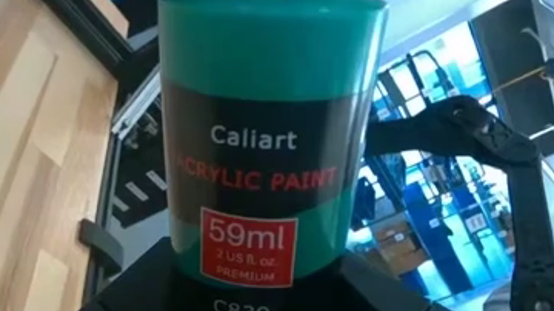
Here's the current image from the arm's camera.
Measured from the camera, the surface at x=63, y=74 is 55.5 cm away.
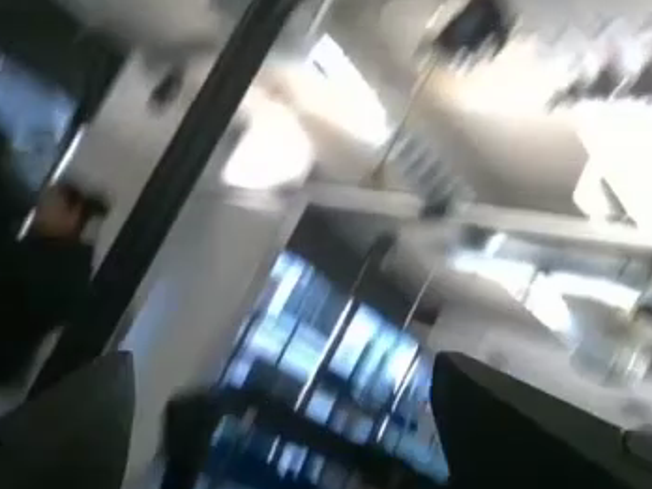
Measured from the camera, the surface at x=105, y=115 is 379.5 cm away.
